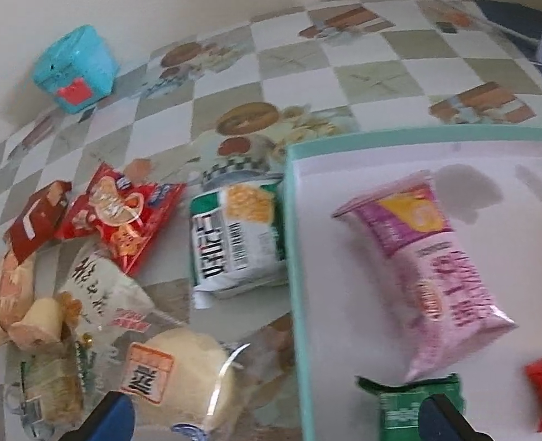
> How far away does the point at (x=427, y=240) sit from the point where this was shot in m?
0.152
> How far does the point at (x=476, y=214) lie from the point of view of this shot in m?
0.194
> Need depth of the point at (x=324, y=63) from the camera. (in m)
0.306
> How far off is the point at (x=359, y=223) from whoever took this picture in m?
0.176
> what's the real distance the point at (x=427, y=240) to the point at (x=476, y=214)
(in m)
0.073
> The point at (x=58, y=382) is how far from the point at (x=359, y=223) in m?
0.214
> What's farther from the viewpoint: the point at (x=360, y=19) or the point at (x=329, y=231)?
point at (x=360, y=19)
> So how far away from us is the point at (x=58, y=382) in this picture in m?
0.177
